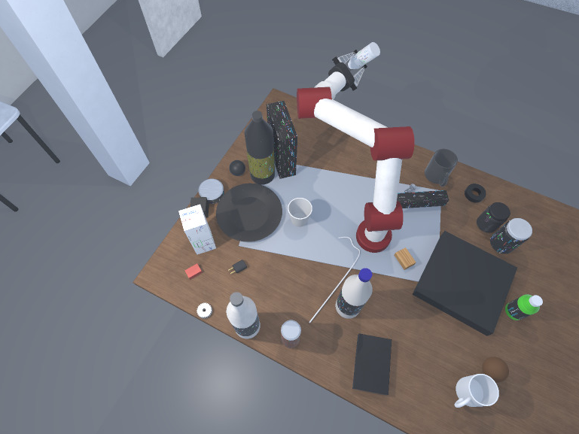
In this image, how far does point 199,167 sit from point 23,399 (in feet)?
4.953

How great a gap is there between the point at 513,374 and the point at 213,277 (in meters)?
0.918

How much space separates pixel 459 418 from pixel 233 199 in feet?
3.070

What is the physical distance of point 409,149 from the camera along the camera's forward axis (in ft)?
3.334

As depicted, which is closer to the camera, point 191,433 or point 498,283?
point 498,283

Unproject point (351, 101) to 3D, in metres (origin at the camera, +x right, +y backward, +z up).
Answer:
(0.431, -2.779, 0.811)

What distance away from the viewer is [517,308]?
1.146m

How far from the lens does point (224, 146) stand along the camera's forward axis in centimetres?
259.2

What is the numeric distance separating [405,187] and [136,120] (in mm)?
2002

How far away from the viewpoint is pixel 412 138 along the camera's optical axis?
1.010m

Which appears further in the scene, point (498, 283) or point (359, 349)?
point (498, 283)

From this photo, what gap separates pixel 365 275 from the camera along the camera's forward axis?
94.0 cm

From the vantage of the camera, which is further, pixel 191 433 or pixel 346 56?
pixel 191 433

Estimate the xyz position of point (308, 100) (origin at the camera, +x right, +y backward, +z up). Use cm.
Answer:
(5.3, -111.4, 32.7)

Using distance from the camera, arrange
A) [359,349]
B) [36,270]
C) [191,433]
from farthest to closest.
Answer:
1. [36,270]
2. [191,433]
3. [359,349]

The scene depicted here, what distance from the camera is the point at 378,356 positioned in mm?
1122

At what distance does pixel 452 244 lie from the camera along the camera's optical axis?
1262 millimetres

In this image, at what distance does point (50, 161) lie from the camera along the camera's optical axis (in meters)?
2.525

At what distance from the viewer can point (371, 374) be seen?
1101 millimetres

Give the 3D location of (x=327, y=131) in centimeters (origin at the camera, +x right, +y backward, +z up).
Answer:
(14.3, -151.3, 32.7)

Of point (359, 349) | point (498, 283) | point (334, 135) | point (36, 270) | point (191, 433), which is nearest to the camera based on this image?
point (359, 349)

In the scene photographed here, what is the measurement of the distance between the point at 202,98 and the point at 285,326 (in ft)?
7.036

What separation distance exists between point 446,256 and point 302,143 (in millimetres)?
645
